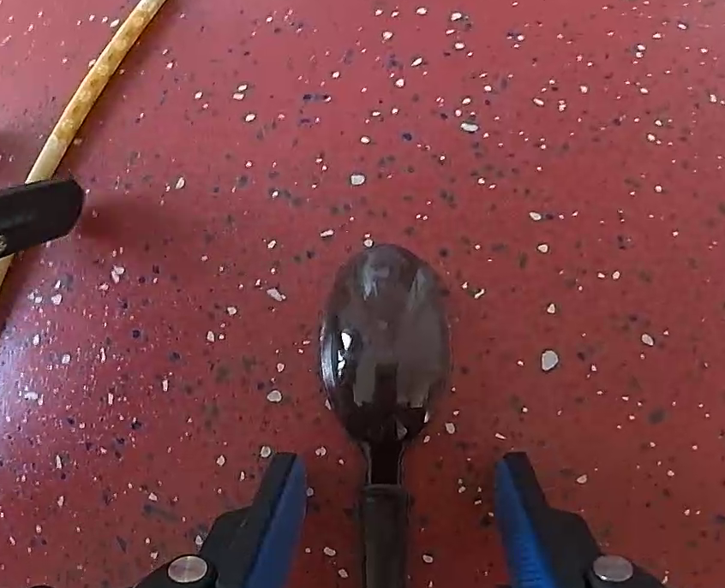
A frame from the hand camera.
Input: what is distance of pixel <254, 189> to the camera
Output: 14.9cm
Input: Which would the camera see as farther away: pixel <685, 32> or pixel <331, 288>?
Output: Pixel <685, 32>
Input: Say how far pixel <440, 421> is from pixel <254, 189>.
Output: 8.3cm
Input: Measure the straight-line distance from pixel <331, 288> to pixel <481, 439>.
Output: 5.4cm
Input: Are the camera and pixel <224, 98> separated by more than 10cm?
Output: Yep
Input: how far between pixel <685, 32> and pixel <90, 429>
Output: 24.8cm
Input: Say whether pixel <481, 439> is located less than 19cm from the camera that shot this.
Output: Yep
